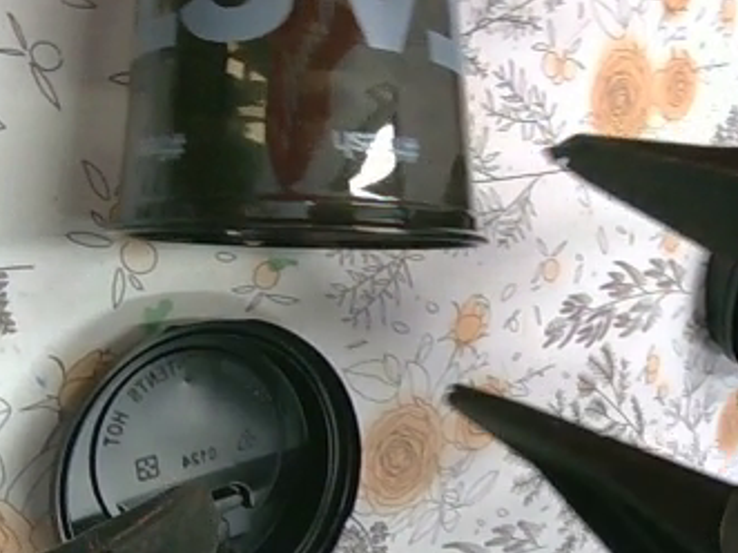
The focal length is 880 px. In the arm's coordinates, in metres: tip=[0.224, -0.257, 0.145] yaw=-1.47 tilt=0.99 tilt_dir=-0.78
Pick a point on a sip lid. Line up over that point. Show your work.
Sip lid: pixel (235, 409)
Where the gripper would land: (119, 380)
Offset right in the picture ~ 0.035 m
Offset up in the picture ~ -0.017 m
Picture right, in the arm's axes = (cos(yaw), sin(yaw)) = (cos(-1.47), sin(-1.47)) = (0.101, -0.995)
Picture up, in the arm's axes = (-sin(yaw), cos(yaw)) = (0.995, 0.101)
Move = offset right * picture right + offset up * picture up = 0.035 * (0.101, -0.995) + (-0.017) * (0.995, 0.101) = (-0.013, -0.037) m
Target = tip + move = (0.224, -0.257) + (-0.013, -0.037) = (0.211, -0.294) m
Distance to move = sqrt((-0.013)**2 + (-0.037)**2) = 0.039 m
Already lined up (within 0.02 m)? 0.039 >= 0.02, so no
